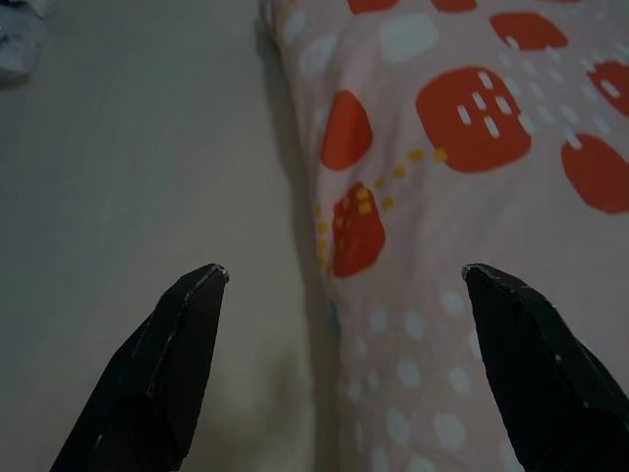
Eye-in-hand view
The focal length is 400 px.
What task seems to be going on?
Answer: Possibly handling patterned fabric or bedding
What's the length of the vector from the point at (472, 197) to the spot at (437, 86)? Tell me briefly.
Answer: roughly 10 centimetres
What's the additional depth of the spot at (369, 315) compared with the spot at (578, 353)? Tell me briefly.
Answer: It's 17 centimetres deeper.
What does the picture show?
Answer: A dim view between two black gripper fingers of a pale pink patterned fabric with red shapes and white dots, lying on a plain light surface.
With the point at (472, 197) as zero, what's the depth of the spot at (437, 86)? Tell me briefly.
Answer: The gap is 5 centimetres.
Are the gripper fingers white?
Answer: No, they are black.
